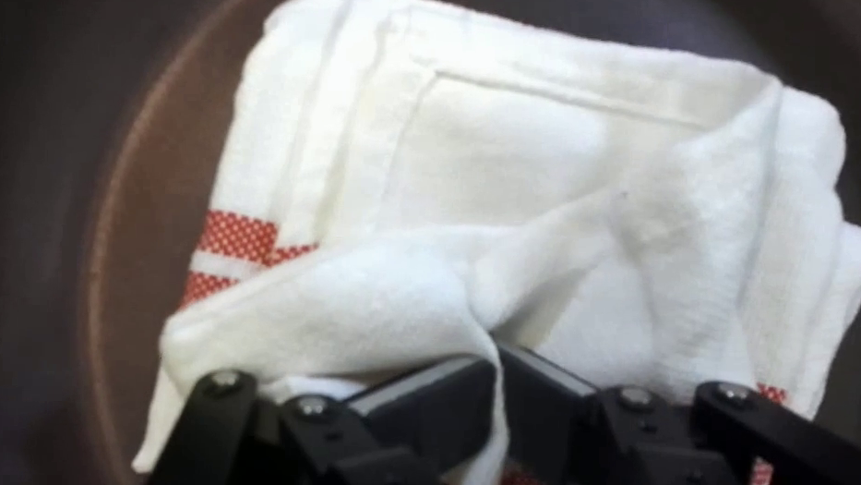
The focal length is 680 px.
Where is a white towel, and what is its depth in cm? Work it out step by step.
Location: (541, 189)
Edges: (205, 229), (836, 178)
Apparent size = √((836 - 205)² + (229 - 178)²) = 633 px
Real size ≈ 14.4 cm
Distance = focal length · real size / apparent size = 680 · 14.4 / 633 = 15.5 cm
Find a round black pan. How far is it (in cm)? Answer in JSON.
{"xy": [12, 117], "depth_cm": 15.8}
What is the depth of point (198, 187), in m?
0.18
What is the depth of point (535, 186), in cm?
15.5
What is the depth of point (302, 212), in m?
0.16
